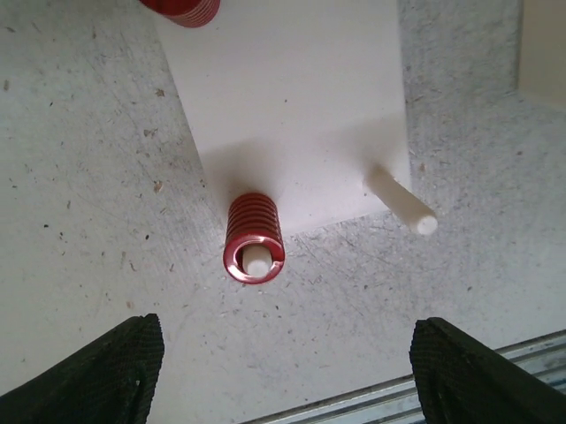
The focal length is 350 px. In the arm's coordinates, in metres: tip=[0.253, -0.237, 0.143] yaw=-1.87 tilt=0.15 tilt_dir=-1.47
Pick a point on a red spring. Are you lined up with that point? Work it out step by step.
Red spring: pixel (252, 214)
Spot straight below the gripper: (269, 226)
Error right in the picture: about -0.008 m
Error up in the picture: about 0.002 m
Picture right, in the arm's axes = (cos(yaw), sin(yaw)) = (cos(-1.87), sin(-1.87)) = (-0.295, -0.956)
Picture up, in the arm's axes = (-sin(yaw), cos(yaw)) = (0.956, -0.295)
Move = error right * picture right + error up * picture up = -0.008 * (-0.295, -0.956) + 0.002 * (0.956, -0.295) = (0.004, 0.007) m
New position = tip + move = (0.253, -0.237) + (0.004, 0.007) = (0.257, -0.230) m
Distance to move = sqrt(0.004^2 + 0.007^2) = 0.008 m
Lined up (within 0.02 m)? 0.008 < 0.02, so yes
